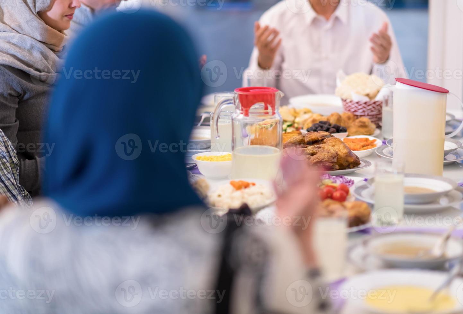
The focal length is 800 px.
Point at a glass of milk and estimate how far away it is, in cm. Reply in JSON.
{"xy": [331, 244], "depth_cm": 156.7}
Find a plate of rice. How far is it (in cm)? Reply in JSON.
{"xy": [241, 194], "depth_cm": 185.2}
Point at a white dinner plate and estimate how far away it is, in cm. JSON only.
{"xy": [255, 181], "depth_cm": 193.9}
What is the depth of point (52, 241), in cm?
136.8
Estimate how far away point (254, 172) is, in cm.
199.7
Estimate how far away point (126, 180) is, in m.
1.32
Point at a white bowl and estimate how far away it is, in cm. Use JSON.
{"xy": [427, 184], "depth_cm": 190.8}
